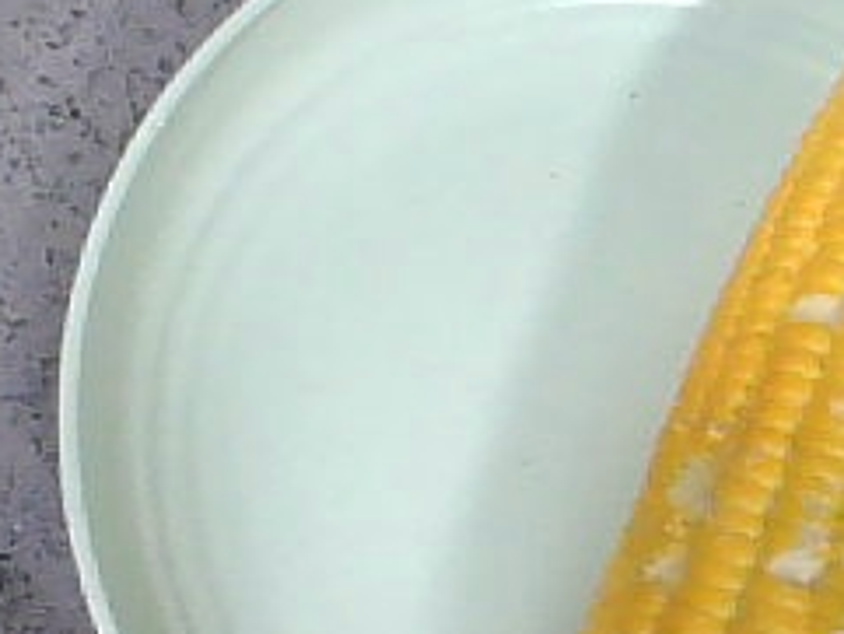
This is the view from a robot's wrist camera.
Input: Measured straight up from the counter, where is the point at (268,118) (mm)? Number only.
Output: 15
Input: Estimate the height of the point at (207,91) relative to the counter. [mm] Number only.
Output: 27
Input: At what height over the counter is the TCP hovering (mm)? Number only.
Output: 156
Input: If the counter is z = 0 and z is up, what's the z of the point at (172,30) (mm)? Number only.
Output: 0
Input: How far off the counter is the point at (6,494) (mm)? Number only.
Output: 0
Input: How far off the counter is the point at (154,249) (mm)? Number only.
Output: 23
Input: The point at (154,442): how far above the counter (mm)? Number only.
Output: 19
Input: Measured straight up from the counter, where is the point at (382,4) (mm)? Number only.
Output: 17
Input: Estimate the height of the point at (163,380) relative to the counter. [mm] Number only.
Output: 18
